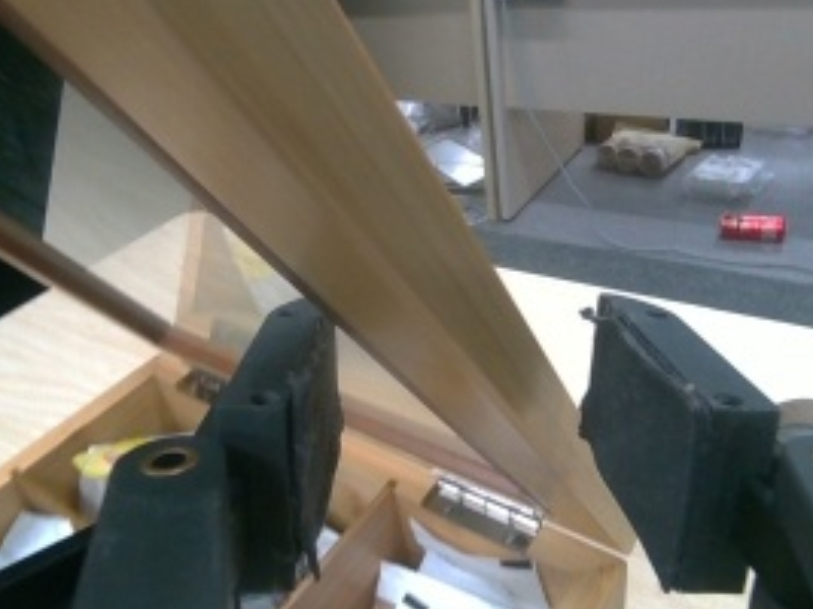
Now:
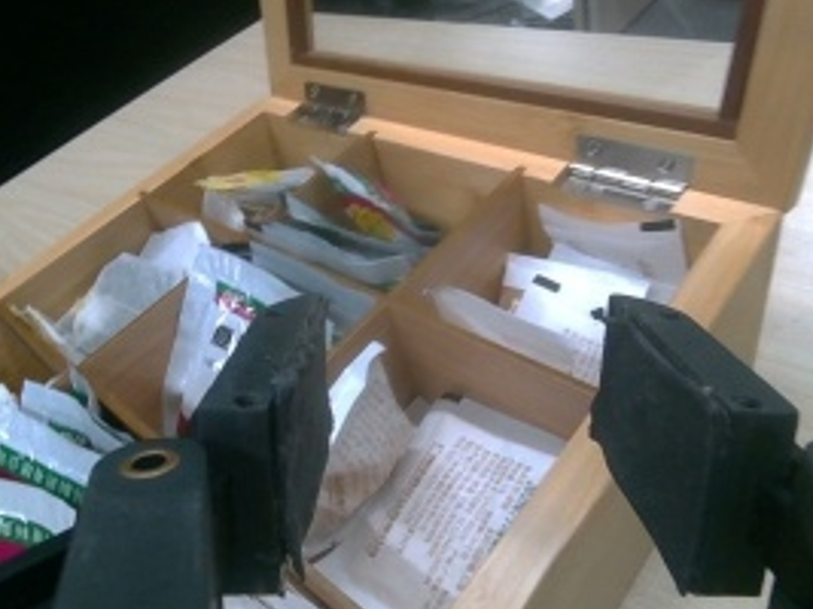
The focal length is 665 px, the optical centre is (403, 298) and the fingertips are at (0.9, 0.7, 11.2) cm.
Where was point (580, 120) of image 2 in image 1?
[437, 451]
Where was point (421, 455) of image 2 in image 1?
out of view
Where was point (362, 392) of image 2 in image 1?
out of view
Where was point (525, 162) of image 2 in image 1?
[396, 473]
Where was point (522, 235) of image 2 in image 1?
[396, 545]
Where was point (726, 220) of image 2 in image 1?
[576, 569]
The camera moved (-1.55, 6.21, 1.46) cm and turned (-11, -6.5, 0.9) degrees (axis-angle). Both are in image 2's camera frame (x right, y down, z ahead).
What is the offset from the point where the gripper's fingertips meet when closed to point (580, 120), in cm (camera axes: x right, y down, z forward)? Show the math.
Same point in image 1: (437, 451)
Lens distortion: small
Corrected for the turn = (437, 451) rotated by (11, 6.5, -0.9) degrees = (513, 321)
Shift in y = 321 - 120 = 201 px
Pixels from centre = 321 - 298 = 23 px
Depth = (focal length * move down - pixels from centre * move ahead) / shift = (665 * 6.21 - 23 * 1.46) / 201 = (4129.65 - 33.58) / 201 = 4096.07 / 201 = 20.4 cm
Right of the camera = (x - centre x) * depth / focal length = (580 - 403) * 20.4 / 665 = 5.4 cm
Down from the camera = (y - centre y) * depth / focal length = (120 - 298) * 20.4 / 665 = -5.5 cm
From the fingertips = (right, down, depth) - fingertips = (5.4, -5.5, 20.4) - (0.9, 0.7, 11.2) = (4.5, -6.2, 9.2) cm
Would closing now pinch that exact spot? no
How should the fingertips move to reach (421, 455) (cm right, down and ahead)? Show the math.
Same point in image 1: out of view, so can't triangulate
Depth by eye: about 18.9 cm
Right of the camera = (x - centre x) * depth / focal length = (421 - 403) * 18.9 / 665 = 0.5 cm
Down from the camera = (y - centre y) * depth / focal length = (455 - 298) * 18.9 / 665 = 4.5 cm
From the fingertips = (right, down, depth) - fingertips = (0.5, 4.5, 18.9) - (0.9, 0.7, 11.2) = (-0.4, 3.8, 7.7) cm
Would closing now pinch that exact spot? no
